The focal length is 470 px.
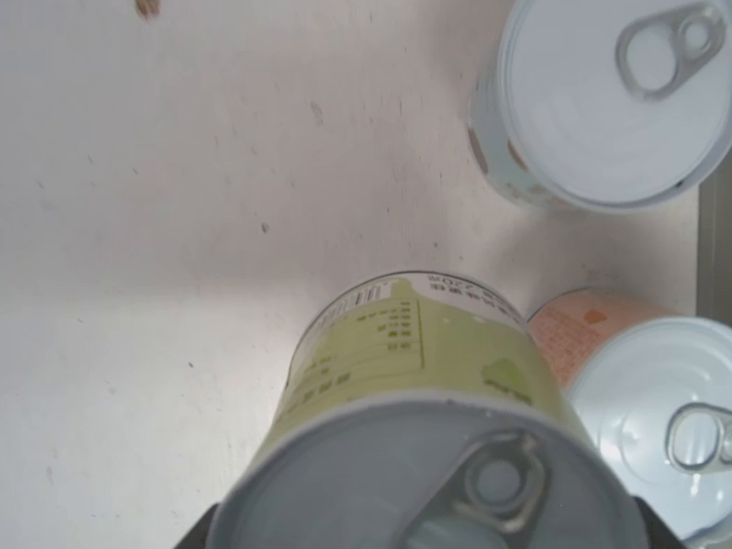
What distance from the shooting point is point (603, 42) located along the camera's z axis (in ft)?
0.42

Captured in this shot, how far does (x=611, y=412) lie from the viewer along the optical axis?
14.0 centimetres

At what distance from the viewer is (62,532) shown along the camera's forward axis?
0.21 metres

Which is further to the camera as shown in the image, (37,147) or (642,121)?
(37,147)

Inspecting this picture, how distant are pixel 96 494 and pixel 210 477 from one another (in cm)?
4.9

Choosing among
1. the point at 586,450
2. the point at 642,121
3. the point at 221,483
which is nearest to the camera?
the point at 586,450

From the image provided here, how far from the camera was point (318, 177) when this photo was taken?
19.2 cm

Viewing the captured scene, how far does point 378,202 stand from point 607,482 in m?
0.14

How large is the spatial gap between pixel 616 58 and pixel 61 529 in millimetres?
273

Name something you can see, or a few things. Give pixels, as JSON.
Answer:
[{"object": "green-labelled can", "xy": [411, 371]}]

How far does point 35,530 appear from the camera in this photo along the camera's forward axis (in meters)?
0.21

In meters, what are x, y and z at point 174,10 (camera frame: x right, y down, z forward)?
(-0.073, -0.097, 0.188)

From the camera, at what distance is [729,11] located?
0.409 feet

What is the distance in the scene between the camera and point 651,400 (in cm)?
13.9

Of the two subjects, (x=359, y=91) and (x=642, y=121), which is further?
(x=359, y=91)

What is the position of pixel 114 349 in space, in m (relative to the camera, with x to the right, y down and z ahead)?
(-0.103, 0.029, 0.204)

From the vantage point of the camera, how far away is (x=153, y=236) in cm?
19.8

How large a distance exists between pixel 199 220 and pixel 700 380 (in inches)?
7.38
